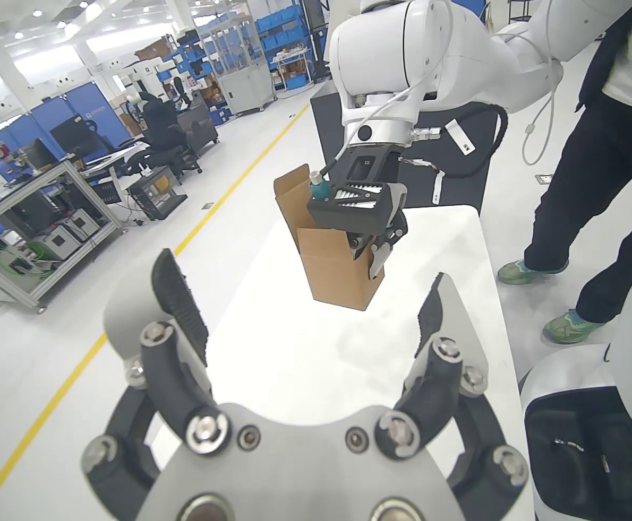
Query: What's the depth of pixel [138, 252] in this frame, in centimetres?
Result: 236.3 cm
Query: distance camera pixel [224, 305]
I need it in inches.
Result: 62.6 in
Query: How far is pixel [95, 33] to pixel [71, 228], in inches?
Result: 244.3 in
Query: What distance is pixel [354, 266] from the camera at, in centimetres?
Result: 31.0 cm
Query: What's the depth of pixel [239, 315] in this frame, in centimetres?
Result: 62.1 cm
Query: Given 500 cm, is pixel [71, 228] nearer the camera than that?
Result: Yes
